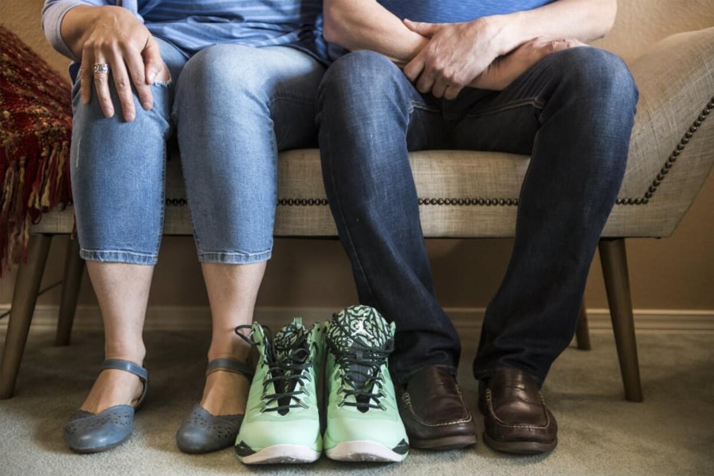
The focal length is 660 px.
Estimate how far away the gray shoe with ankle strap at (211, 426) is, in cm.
81.8
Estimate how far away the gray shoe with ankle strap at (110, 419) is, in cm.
81.9
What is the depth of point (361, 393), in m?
0.826
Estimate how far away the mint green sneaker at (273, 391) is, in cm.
80.1
